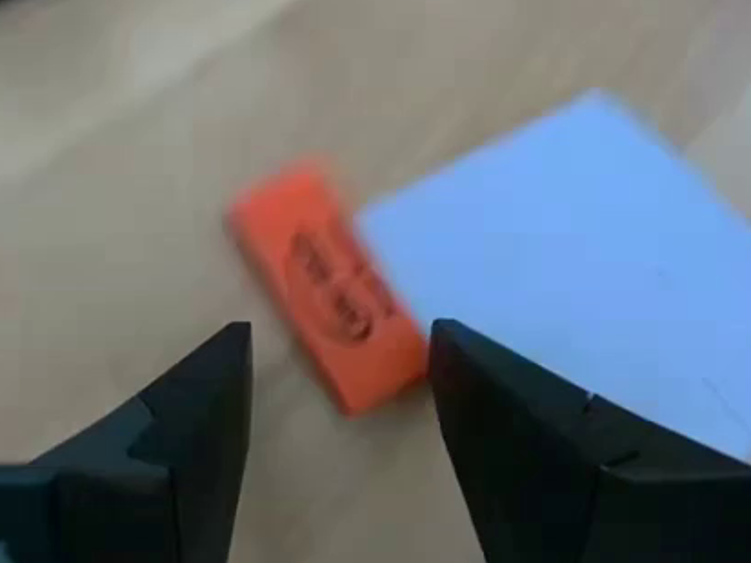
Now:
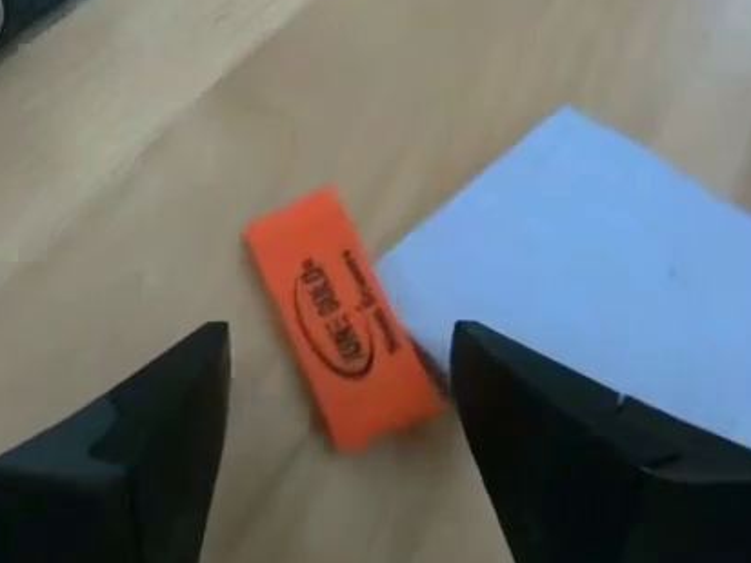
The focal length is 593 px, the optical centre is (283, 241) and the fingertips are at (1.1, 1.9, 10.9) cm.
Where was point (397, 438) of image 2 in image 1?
[395, 400]
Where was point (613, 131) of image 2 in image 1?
[635, 127]
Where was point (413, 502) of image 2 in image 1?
[408, 458]
